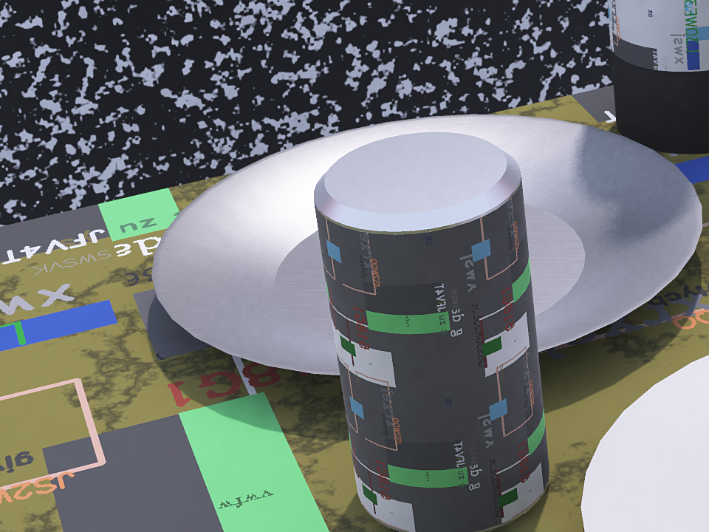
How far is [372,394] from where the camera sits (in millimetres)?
645

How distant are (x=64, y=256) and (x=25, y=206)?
346 millimetres

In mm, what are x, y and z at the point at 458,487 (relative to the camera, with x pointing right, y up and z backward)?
(34, -72, -652)

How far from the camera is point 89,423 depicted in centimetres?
76.0

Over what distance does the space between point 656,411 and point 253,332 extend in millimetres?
169

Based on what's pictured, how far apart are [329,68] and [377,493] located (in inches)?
23.78

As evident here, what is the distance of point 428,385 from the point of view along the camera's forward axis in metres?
0.63

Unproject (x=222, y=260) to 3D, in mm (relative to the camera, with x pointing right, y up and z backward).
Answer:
(-55, 2, -838)

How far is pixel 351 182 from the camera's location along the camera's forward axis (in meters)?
0.63

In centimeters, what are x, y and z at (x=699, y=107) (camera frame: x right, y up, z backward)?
(15.2, 7.0, -88.6)

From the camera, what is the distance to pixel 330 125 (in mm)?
1255

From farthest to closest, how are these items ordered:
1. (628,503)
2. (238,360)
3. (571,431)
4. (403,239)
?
(238,360) > (571,431) > (628,503) > (403,239)

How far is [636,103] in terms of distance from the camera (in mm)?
901

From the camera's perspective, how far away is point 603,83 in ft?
4.24

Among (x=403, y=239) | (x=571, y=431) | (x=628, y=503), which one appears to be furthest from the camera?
(x=571, y=431)

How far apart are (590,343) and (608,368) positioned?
20 millimetres

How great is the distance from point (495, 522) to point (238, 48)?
1.989ft

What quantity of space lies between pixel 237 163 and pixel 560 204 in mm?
425

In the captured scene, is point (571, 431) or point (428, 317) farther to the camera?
point (571, 431)

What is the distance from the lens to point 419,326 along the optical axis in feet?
2.05

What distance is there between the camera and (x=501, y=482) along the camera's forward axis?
65.6 centimetres

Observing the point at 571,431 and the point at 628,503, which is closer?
the point at 628,503

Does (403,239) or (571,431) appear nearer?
(403,239)
